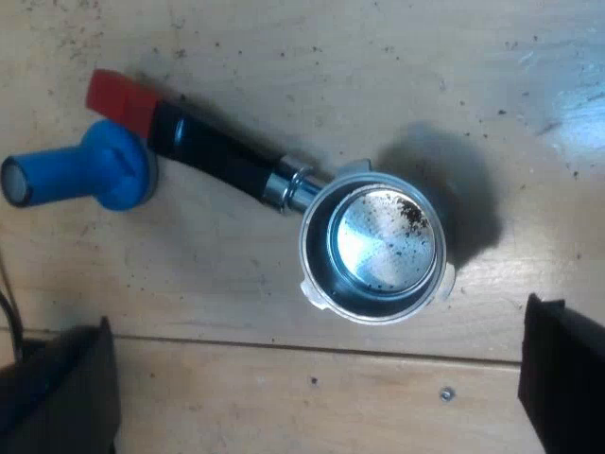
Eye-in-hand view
the point at (401,100) depth (from camera) ... 238 millimeters.
measured depth of the point at (406,353) ... 258 millimeters.
the point at (284,274) z distance from camera ... 287 millimeters.
straight-line distance the point at (284,274) to the point at (195,130) ... 81 millimeters.
measured distance the point at (406,353) to the point at (401,100) ... 110 millimeters.
the point at (195,130) distance from lens ... 266 millimeters.
